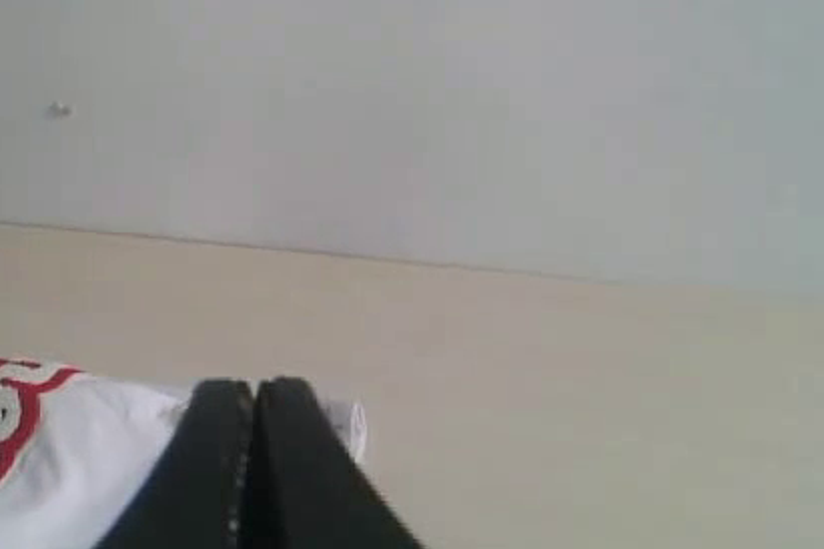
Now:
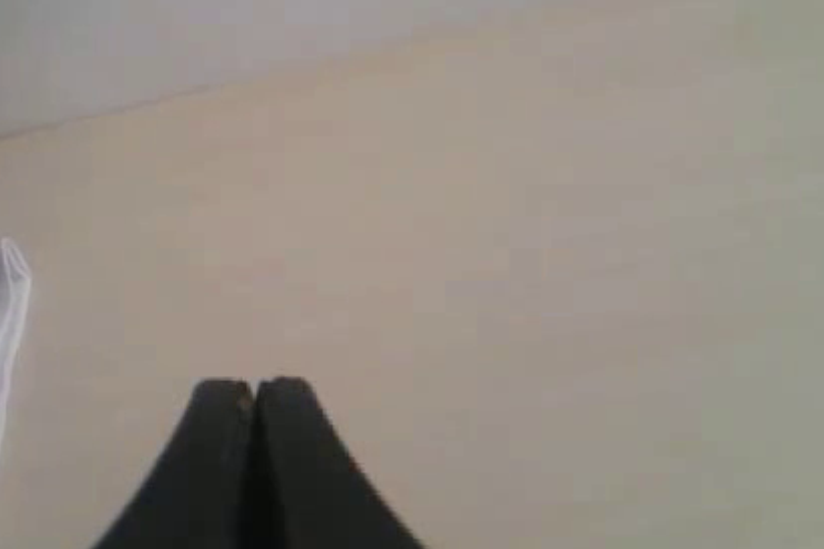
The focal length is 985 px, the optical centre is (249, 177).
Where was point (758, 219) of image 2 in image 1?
out of view
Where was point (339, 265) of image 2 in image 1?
[632, 541]
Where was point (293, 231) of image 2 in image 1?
[598, 482]
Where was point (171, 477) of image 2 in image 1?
on the gripper
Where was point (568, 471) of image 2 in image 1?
out of view
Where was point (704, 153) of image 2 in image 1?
out of view
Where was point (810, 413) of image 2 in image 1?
out of view
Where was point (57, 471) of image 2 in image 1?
out of view
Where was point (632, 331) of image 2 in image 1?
out of view
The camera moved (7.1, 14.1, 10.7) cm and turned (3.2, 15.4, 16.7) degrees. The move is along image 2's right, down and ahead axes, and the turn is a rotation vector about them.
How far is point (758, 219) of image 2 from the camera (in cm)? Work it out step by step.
Same point in image 1: out of view, so can't triangulate
Estimated depth ~ 43.5 cm
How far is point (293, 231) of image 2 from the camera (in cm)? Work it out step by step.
Same point in image 1: (598, 482)
Lens distortion: small
Without the rotation = (598, 482) rotated by (-3.2, -15.4, -16.7) degrees = (402, 449)
Disparity in y = 449 - 231 = 218 px
Pixels from centre = 449 - 177 = 272 px
Depth = (focal length * move down - pixels from centre * move ahead) / disparity = (985 * 14.1 - 272 * 10.7) / 218 = (13888.5 - 2910.4) / 218 = 10978.1 / 218 = 50.4 cm
